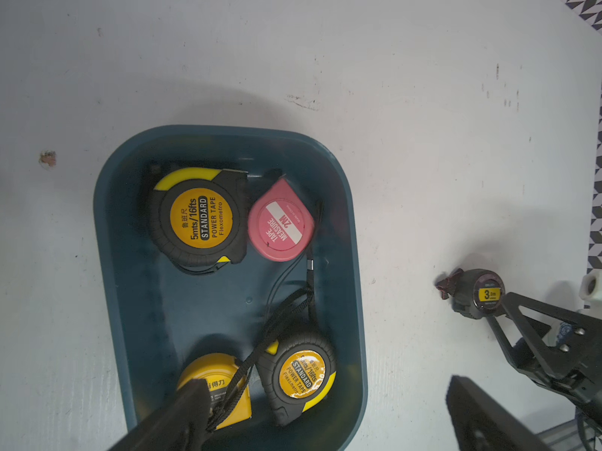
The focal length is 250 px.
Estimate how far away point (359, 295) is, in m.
0.219
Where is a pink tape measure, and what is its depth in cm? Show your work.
Pixel: (280, 223)
Opposite edges: (258, 199), (301, 252)
Span in the image = √((301 - 258)² + (252 - 199)²) = 68 px
Real span ≈ 5.9 cm
Distance = focal length · real span / span in the image = 250 · 5.9 / 68 = 21.7 cm
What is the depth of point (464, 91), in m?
0.363
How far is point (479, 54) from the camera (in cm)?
37.3
